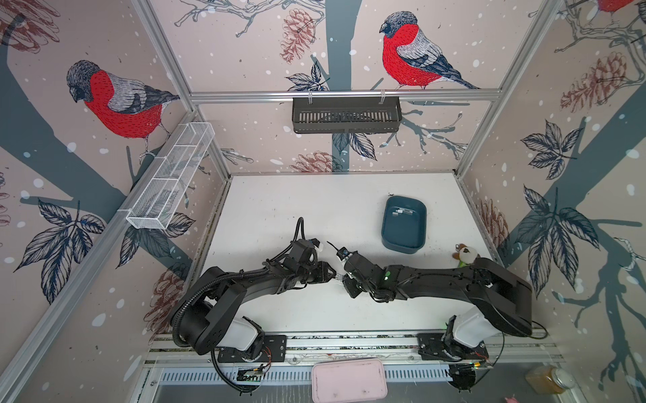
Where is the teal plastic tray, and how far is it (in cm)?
(404, 220), 104.8 cm
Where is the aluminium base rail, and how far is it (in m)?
(412, 357), 0.730 m
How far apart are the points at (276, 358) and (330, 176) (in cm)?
80.1
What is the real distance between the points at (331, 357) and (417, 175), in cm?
90.7
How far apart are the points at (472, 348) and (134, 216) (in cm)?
94.8
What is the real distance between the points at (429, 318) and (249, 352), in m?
0.567
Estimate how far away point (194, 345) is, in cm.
42.0
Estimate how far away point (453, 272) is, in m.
0.515
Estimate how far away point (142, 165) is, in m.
0.752
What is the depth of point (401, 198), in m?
1.056
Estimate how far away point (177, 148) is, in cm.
84.5
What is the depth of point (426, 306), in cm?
82.8
